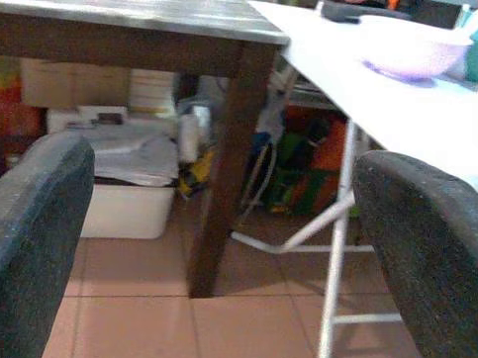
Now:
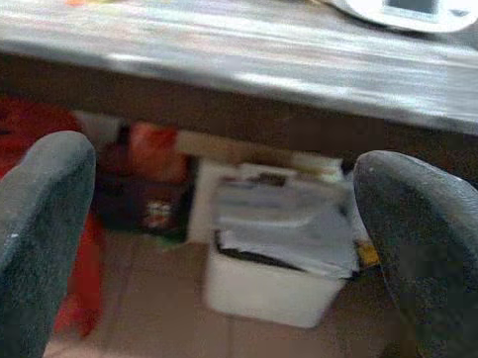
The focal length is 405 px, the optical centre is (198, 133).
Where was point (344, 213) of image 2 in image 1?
[173, 139]
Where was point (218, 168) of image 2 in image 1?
[63, 116]
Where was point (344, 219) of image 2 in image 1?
[172, 143]
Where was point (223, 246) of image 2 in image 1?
hidden
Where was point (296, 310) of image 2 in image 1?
[139, 222]
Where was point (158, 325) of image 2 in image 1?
hidden
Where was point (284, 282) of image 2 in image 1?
[122, 198]
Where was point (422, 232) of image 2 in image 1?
on the gripper
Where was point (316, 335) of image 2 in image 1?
[160, 242]
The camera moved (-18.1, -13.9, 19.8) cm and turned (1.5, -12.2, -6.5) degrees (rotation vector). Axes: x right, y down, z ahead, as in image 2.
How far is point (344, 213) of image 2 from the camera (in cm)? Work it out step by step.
Same point in image 1: (173, 139)
Lens distortion: small
With the camera's turn undone = (173, 139) rotated by (-1.5, 12.2, 6.5) degrees = (258, 152)
Parallax in x = 258 - 344 = -86 px
Pixels from centre = 258 - 198 = 60 px
Depth = (focal length * move right - pixels from centre * move ahead) / parallax = (405 * (-18.1) - 60 * 19.8) / (-86) = (-7330.5 - 1188) / (-86) = -8518.5 / (-86) = 99.1 cm
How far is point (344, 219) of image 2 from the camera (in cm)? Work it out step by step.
Same point in image 1: (172, 143)
Lens distortion: small
With the camera's turn undone = (172, 143) rotated by (-1.5, 12.2, 6.5) degrees = (257, 156)
Parallax in x = 257 - 344 = -87 px
Pixels from centre = 257 - 198 = 59 px
Depth = (focal length * move right - pixels from centre * move ahead) / parallax = (405 * (-18.1) - 59 * 19.8) / (-87) = (-7330.5 - 1168.2) / (-87) = -8498.7 / (-87) = 97.7 cm
